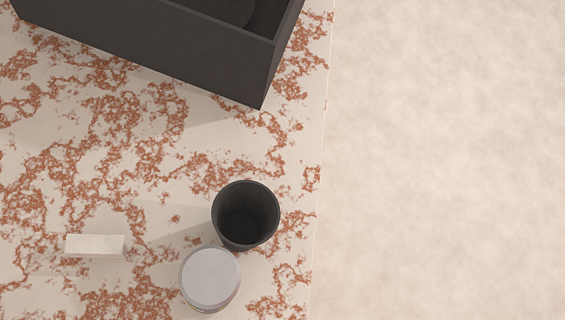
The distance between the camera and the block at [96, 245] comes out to 56.5 centimetres.
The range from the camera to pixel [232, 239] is 62.1 centimetres.
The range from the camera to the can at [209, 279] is 48.5 centimetres.
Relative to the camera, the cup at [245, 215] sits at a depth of 63.5 centimetres.
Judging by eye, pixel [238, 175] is 65.7 centimetres from the camera.
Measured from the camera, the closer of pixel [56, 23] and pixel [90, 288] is pixel [90, 288].
